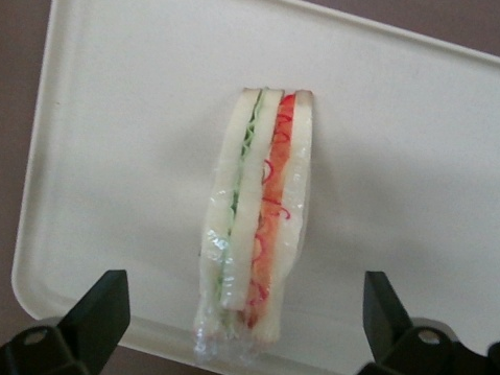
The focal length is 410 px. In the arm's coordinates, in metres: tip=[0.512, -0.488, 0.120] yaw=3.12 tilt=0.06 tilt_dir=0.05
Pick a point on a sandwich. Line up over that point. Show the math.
Sandwich: pixel (255, 219)
Spot straight below the gripper: (260, 233)
Offset right in the picture ≈ -0.003 m
Offset up in the picture ≈ 0.006 m
Picture right, in the arm's axes = (cos(yaw), sin(yaw)) = (cos(3.12), sin(3.12)) = (-1.000, 0.022)
Picture up, in the arm's axes = (-sin(yaw), cos(yaw)) = (-0.022, -1.000)
Move = offset right · picture right + offset up · picture up = -0.003 · (-1.000, 0.022) + 0.006 · (-0.022, -1.000) = (0.003, -0.006) m
Target = tip + move = (0.512, -0.488) + (0.003, -0.006) = (0.515, -0.494) m
Length of the move = √(0.003² + (-0.006)²) = 0.007 m
Lined up before the move (within 0.02 m)? 0.007 < 0.02, so yes
